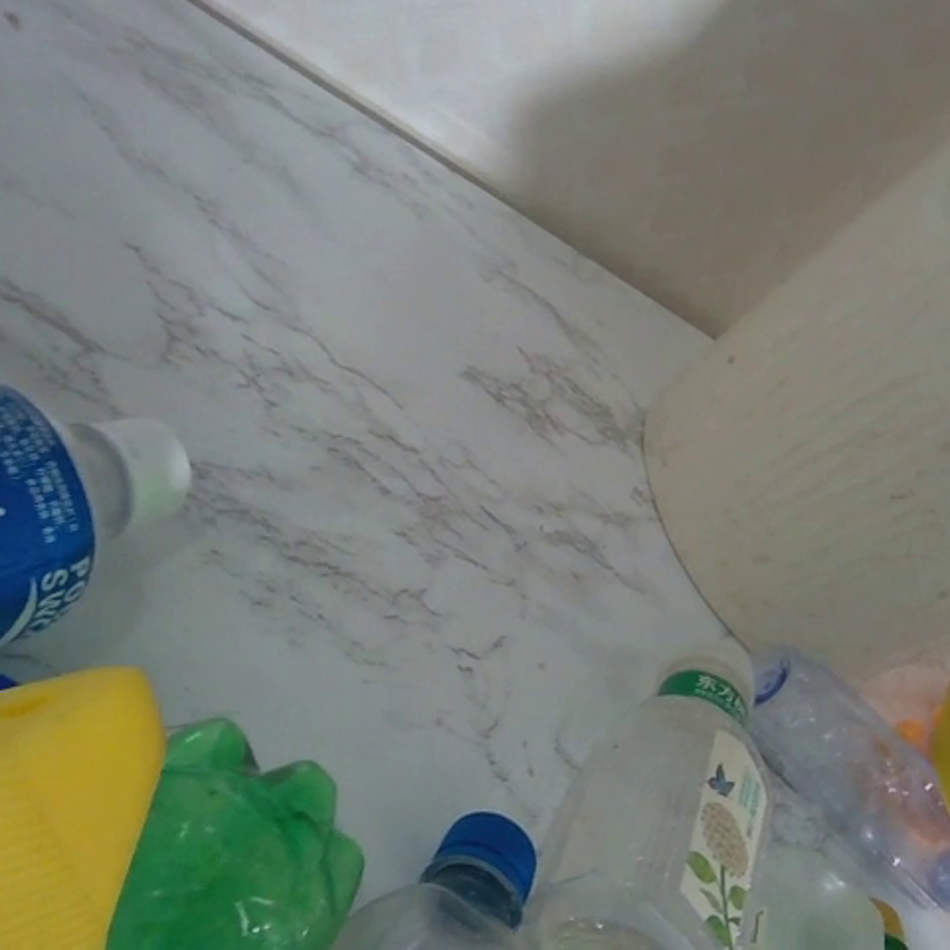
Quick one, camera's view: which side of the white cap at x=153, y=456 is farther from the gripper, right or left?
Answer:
Left.
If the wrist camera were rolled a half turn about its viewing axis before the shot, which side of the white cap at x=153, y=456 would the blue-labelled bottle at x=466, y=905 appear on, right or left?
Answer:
Left.
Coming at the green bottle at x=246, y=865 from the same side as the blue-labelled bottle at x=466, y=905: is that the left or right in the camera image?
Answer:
Right.
